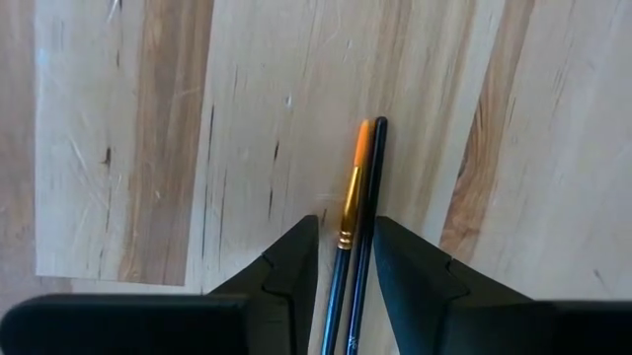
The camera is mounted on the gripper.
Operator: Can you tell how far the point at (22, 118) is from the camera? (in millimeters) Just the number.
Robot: 87
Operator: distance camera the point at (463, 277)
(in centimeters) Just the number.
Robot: 6.5
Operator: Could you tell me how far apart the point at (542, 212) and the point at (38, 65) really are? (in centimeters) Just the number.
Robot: 17.2
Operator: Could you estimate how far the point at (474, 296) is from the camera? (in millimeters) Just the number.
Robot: 58
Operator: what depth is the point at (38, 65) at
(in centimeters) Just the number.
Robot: 8.5
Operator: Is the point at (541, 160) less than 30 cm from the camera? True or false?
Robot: true
